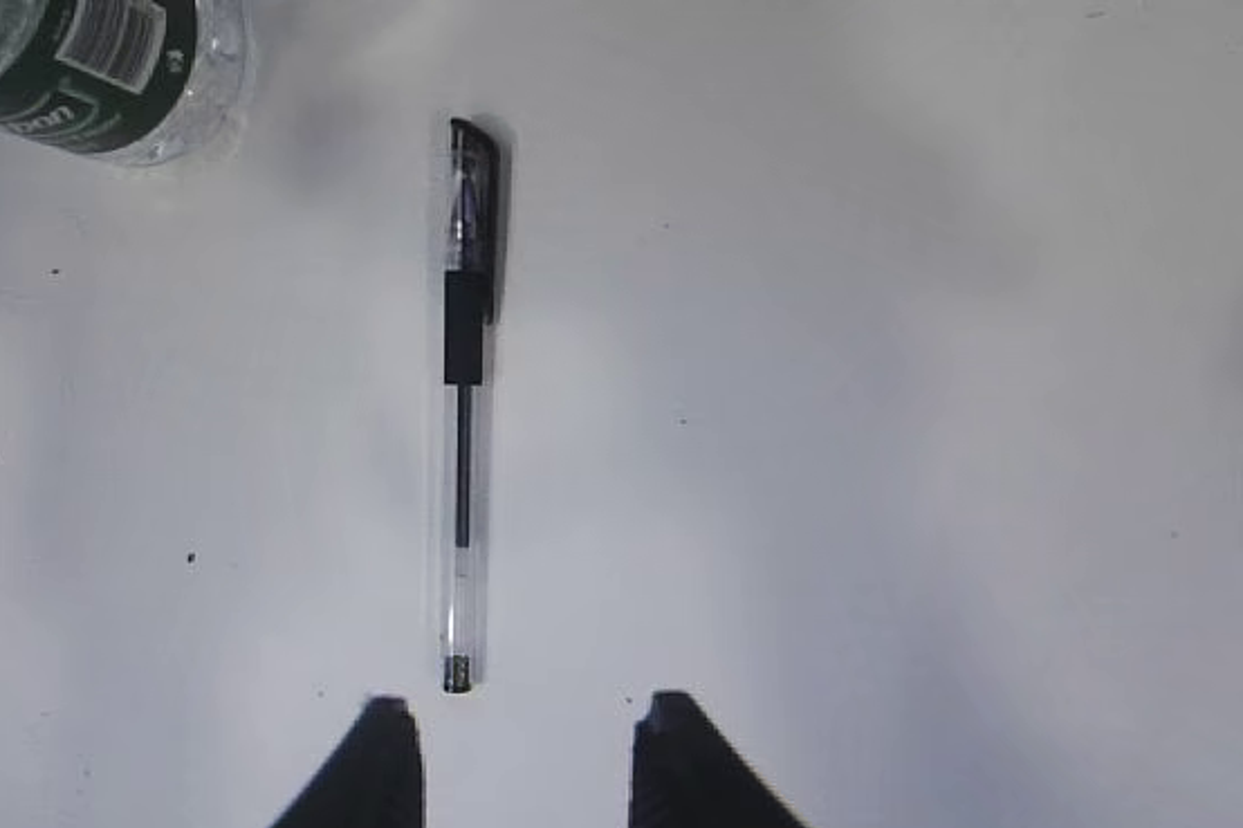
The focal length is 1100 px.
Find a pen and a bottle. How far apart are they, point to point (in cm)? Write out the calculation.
Pen: at (472, 151), depth ≈ 28.6 cm
Bottle: at (113, 79), depth ≈ 26.2 cm
Difference in the image plane ≈ 8.4 cm
Depth difference = 28.6 − 26.2 = 2.4 cm
Distance = √(difference in the image plane² + depth difference²) = √(8.4² + 2.4²) = 8.7 cm
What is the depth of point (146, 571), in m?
0.334
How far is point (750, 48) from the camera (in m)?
0.270
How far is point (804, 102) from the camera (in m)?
0.268
